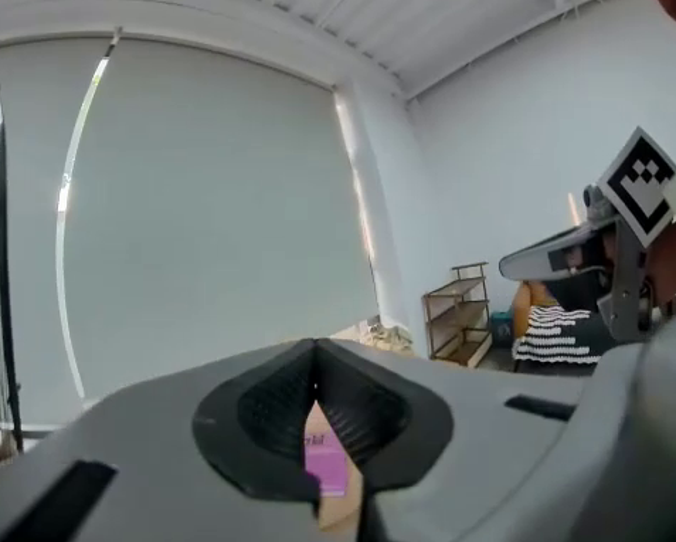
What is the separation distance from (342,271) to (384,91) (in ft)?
6.459

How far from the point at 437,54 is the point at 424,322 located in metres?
2.649

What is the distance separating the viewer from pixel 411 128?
6.705 feet

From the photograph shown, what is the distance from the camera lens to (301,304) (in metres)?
1.182

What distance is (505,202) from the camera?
1706 mm

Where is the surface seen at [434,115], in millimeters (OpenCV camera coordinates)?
(1134, -1662, 1919)

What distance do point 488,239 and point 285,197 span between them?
1.918 metres

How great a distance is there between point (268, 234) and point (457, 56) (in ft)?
8.589

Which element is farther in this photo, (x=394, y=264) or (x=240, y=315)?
(x=394, y=264)

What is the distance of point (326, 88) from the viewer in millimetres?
1475

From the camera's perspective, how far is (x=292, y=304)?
45.07 inches

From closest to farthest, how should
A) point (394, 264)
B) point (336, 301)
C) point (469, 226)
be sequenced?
point (336, 301) < point (394, 264) < point (469, 226)

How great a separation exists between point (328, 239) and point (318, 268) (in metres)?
0.211

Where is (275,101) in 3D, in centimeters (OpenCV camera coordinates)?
(-40.4, -115.0, 113.1)

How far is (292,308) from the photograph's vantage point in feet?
3.751

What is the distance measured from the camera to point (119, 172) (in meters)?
0.576

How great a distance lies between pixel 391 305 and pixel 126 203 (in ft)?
5.504

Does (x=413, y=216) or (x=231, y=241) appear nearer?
(x=231, y=241)

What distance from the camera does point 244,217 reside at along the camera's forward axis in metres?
0.983

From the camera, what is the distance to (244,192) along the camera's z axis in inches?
38.75

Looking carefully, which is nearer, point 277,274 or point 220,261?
point 220,261

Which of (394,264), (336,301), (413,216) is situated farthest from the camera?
(413,216)

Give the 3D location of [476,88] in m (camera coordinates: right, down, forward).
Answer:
(1.508, -1.758, 1.531)
